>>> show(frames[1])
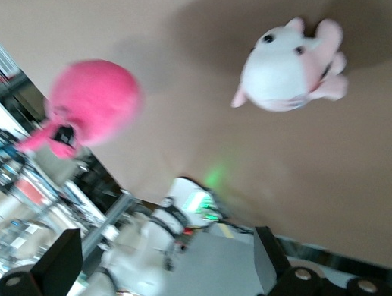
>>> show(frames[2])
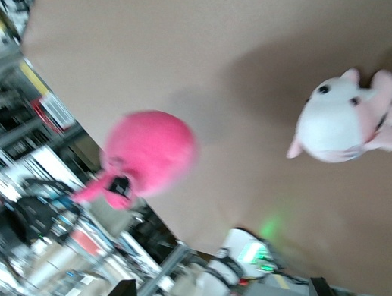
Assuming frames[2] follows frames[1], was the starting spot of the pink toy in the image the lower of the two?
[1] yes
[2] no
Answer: 2
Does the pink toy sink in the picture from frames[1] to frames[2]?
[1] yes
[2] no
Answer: 1
